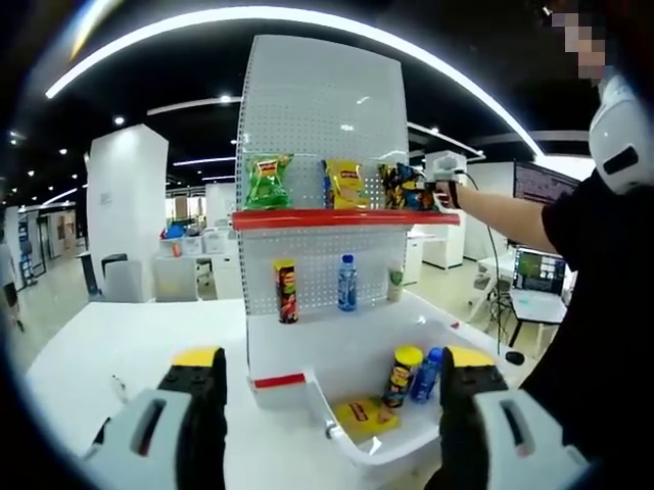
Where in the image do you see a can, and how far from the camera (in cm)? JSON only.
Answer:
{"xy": [404, 375], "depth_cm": 44.1}

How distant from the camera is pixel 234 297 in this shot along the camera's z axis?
2493mm

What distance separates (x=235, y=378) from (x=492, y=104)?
3.056 m

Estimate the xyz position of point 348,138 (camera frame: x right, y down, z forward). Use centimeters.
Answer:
(5.8, -42.6, 76.2)

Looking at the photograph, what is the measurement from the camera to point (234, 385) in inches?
21.38

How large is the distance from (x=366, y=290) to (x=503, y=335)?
202.7 cm

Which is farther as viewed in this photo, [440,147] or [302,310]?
[440,147]

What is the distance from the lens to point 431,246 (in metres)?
4.316

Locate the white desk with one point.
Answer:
[112,346]

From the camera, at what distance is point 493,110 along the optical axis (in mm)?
1651

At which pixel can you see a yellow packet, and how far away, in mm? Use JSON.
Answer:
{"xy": [364, 417], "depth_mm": 404}

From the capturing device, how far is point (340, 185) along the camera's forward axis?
64.9 centimetres

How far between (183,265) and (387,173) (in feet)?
5.673

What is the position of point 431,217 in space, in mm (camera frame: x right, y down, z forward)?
(291, -88, 591)

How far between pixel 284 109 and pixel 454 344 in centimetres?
94.7

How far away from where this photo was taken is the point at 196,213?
17.068 feet

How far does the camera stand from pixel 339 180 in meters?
0.656

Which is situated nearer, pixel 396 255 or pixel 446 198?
pixel 446 198

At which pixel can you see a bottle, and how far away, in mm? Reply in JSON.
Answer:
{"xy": [426, 374], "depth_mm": 448}

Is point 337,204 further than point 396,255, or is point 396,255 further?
point 396,255

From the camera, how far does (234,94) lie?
1.973 m
